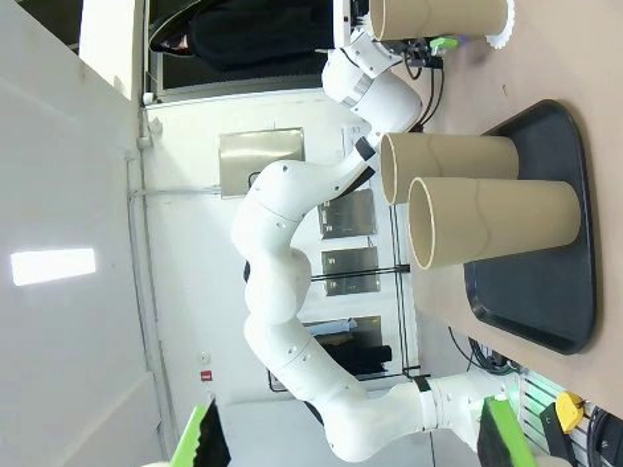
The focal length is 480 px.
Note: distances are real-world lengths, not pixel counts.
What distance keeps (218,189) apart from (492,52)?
425.1cm

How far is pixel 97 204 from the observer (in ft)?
11.873

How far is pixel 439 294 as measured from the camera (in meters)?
0.925

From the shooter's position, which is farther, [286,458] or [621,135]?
[286,458]

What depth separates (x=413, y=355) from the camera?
423.1 centimetres

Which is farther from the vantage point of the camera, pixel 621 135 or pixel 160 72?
pixel 160 72

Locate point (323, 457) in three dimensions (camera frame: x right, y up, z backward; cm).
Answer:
(9.5, -212.0, -425.3)

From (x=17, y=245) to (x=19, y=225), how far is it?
12.0cm

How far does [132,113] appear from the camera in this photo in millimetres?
4525

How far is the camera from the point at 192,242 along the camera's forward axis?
15.200 ft

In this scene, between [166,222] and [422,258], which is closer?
[422,258]

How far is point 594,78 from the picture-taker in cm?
37.1

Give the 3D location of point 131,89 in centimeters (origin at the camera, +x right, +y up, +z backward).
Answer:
(-172.0, 139.4, -427.2)

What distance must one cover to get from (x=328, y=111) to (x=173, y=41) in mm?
2383

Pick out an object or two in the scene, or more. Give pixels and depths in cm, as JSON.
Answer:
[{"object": "tray", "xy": [532, 289], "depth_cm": 52.9}]

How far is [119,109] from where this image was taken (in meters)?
4.160

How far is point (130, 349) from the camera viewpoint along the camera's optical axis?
396.8cm

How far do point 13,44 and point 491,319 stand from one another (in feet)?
9.643
